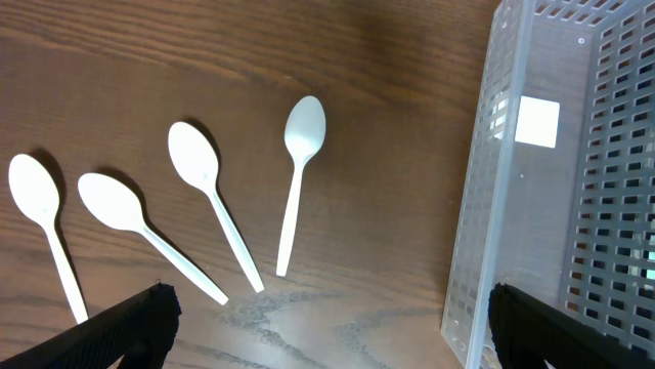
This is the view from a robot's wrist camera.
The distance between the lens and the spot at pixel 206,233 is 12.0 inches.
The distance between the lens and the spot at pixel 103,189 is 11.8 inches.
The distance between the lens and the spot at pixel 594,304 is 10.6 inches.
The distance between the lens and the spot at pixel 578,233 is 11.8 inches.
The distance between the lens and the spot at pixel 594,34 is 12.7 inches.
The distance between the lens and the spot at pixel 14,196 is 11.6 inches.
